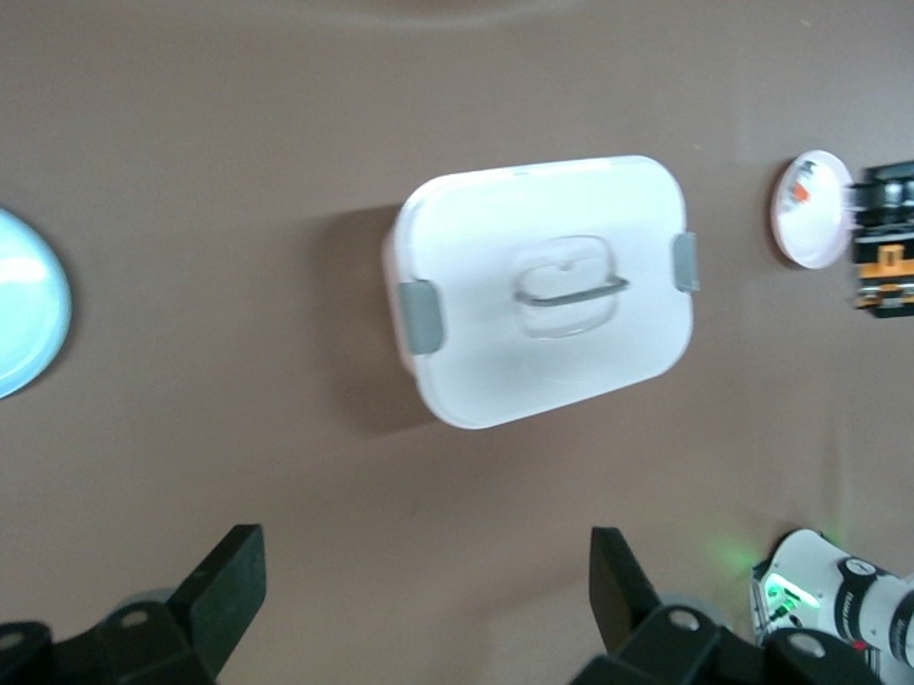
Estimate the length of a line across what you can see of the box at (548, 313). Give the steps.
True size ≈ 24.1 cm
Edge pixels: (525, 165), (564, 406)
Apparent size = √((564 - 525)² + (406 - 165)²) = 244 px
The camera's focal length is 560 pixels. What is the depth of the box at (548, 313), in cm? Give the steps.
Depth = focal length × true size / apparent size = 560 × 24.1 / 244 = 55.3 cm
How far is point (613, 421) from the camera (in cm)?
79.2
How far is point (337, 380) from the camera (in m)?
0.63
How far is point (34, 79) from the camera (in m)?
0.49
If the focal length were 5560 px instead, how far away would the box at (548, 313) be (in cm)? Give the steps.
Depth = focal length × true size / apparent size = 5560 × 24.1 / 244 = 549.2 cm
